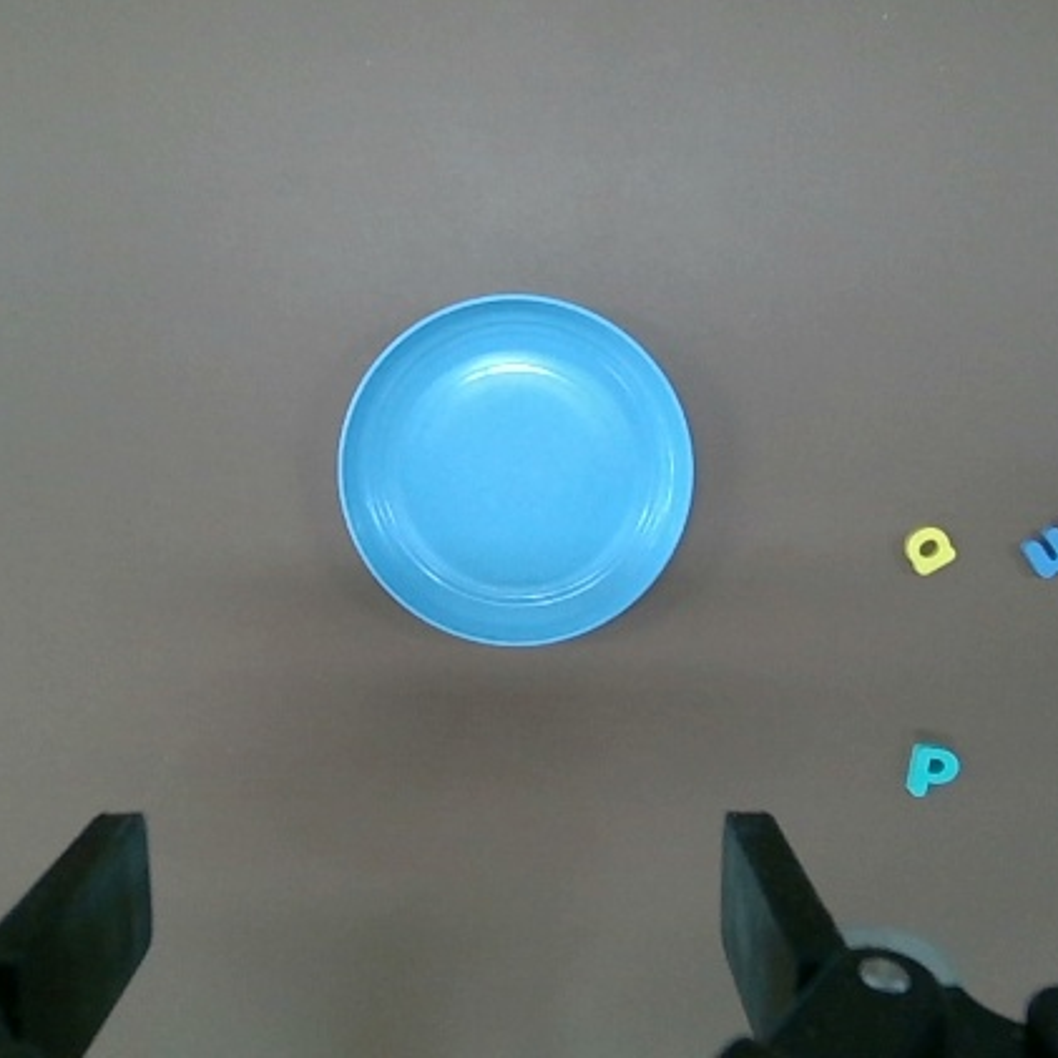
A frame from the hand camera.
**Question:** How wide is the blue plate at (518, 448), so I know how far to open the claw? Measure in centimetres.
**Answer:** 19.6 cm

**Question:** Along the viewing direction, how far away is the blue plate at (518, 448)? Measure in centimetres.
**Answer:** 56.0 cm

